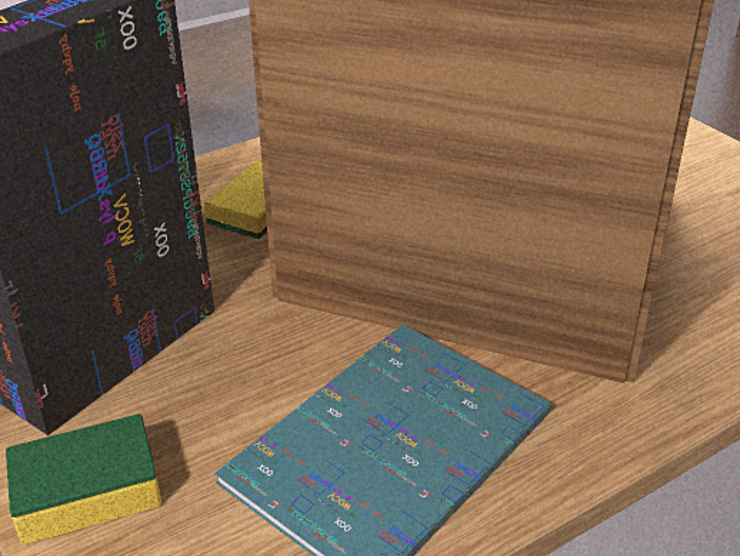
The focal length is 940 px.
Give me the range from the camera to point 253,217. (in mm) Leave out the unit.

921

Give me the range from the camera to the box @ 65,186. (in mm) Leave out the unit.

649

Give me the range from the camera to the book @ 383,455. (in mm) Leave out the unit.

695

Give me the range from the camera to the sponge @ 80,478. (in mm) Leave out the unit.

647

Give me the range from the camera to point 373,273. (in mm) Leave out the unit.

797

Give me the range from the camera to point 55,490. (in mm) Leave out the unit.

639

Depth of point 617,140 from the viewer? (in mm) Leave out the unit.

647

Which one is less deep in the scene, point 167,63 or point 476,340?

point 167,63

